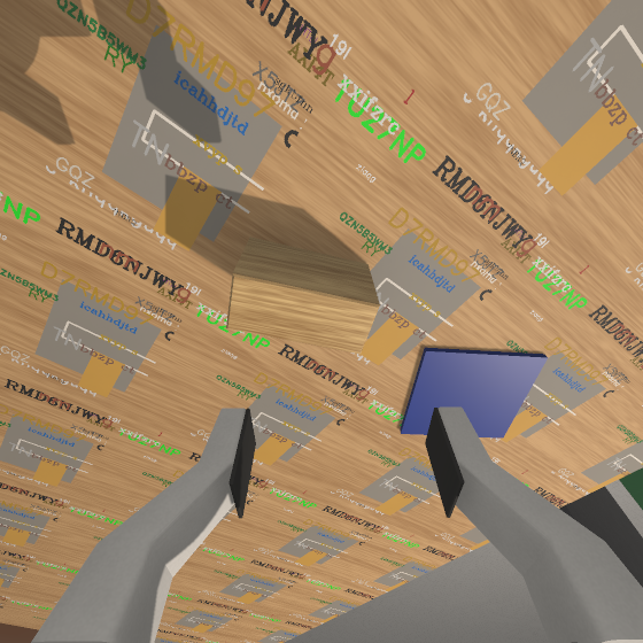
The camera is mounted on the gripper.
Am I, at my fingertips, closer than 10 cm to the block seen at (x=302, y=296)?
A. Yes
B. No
A. Yes

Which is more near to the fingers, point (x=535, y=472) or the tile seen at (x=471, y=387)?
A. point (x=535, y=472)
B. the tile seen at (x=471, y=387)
B. the tile seen at (x=471, y=387)

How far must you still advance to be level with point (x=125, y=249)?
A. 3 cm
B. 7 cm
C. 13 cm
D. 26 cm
C. 13 cm

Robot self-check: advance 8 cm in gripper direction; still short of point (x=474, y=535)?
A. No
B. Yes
B. Yes

